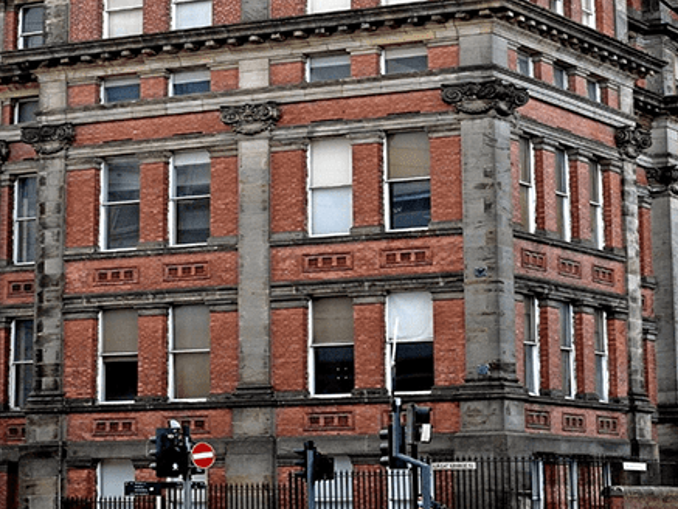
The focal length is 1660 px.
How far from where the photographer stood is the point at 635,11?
5659cm

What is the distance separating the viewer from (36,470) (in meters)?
46.0

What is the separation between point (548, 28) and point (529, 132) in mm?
2871

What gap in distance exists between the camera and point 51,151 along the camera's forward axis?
46.9 metres

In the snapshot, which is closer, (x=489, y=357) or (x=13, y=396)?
(x=489, y=357)

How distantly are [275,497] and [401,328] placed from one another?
5.44 m

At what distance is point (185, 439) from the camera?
104 feet

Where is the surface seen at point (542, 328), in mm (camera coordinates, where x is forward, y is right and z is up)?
(43772, 5375, -1950)

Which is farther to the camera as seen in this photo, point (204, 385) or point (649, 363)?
point (649, 363)

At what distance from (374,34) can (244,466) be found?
11.8 m

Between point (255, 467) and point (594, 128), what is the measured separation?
13.6 m

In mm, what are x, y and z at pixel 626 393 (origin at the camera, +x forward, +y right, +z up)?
(47355, 8223, -3980)

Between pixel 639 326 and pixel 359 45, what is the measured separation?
11.9 meters

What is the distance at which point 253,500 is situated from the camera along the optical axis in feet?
141

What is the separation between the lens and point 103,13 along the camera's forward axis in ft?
154

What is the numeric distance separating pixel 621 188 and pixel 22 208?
17945mm

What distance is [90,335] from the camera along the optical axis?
45900 mm

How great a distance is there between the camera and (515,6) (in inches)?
1681

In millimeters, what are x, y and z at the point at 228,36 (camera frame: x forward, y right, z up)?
(44664, -2958, 5858)

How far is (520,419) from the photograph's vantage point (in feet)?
137

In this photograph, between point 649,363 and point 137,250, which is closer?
point 137,250
